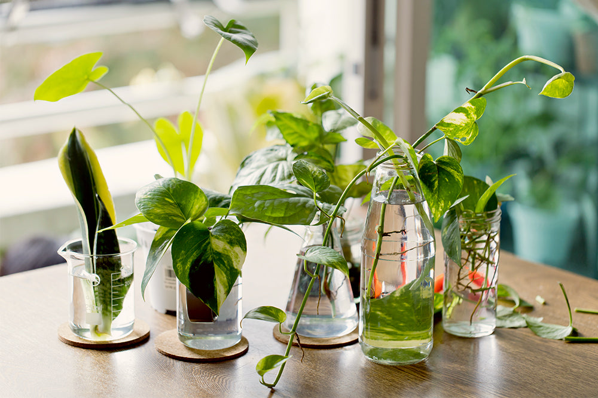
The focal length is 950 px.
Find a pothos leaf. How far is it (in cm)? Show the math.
Pixel: (209, 260)
Edge pixels: (208, 306), (216, 223)
Size in the image = √((216 - 208)² + (306 - 223)²) = 83 px
Real size ≈ 8.4 cm
Distance = focal length × real size / size in the image = 950 × 8.4 / 83 = 96.1 cm
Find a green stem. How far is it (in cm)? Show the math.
Pixel: (197, 112)
Edge pixels: (186, 177), (222, 37)
Size in the image = √((222 - 186)² + (177 - 37)²) = 145 px
Real size ≈ 17.4 cm
Distance = focal length × real size / size in the image = 950 × 17.4 / 145 = 114.0 cm
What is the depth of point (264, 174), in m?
1.08
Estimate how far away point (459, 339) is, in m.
1.10
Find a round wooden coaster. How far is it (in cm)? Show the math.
Pixel: (194, 355)
Edge pixels: (156, 345), (243, 354)
Size in the image = √((243 - 156)² + (354 - 345)²) = 87 px
Real size ≈ 9.7 cm
Distance = focal length × real size / size in the image = 950 × 9.7 / 87 = 105.9 cm
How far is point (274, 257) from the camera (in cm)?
138.8
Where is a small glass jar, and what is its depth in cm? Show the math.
Pixel: (473, 276)
Edge pixels: (464, 336), (484, 212)
Size in the image = √((484 - 464)² + (336 - 212)²) = 126 px
Real size ≈ 14.5 cm
Distance = focal length × real size / size in the image = 950 × 14.5 / 126 = 109.3 cm
